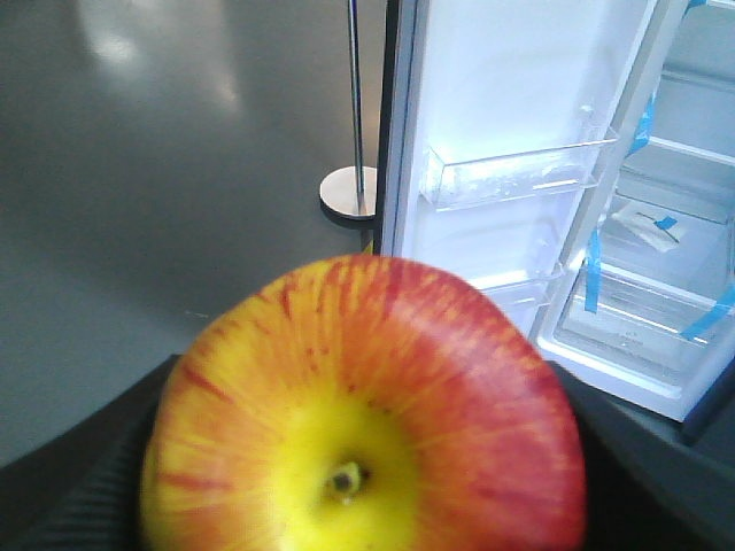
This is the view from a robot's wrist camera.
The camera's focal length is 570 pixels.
Can you tell how far pixel [469, 260] is from the camera? Use centimetres. -> Estimated at 100.6 cm.
Is it more than 88 cm from the camera to pixel [610, 294]? Reply YES or NO. -> YES
From where this photo was taken, how far away is pixel [713, 378]? Use centimetres. -> Close to 118.8 cm.
How far off is pixel [550, 212] from pixel [610, 294]? Use centimetres. -> Straight line: 36.8 cm.
Estimate how far from the lens pixel [350, 412] is. Use centimetres. -> 8.6 cm.
